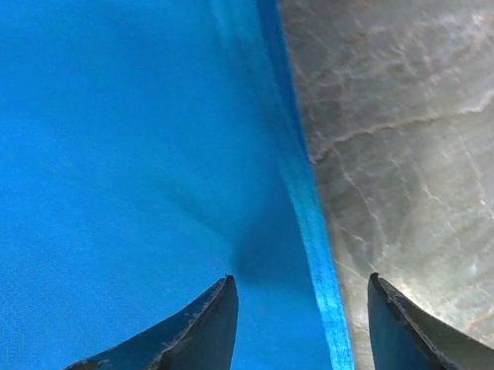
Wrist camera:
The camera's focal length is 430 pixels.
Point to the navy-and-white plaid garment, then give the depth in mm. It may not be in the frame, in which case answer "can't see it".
can't see it

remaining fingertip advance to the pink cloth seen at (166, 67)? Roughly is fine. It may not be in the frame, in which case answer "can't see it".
can't see it

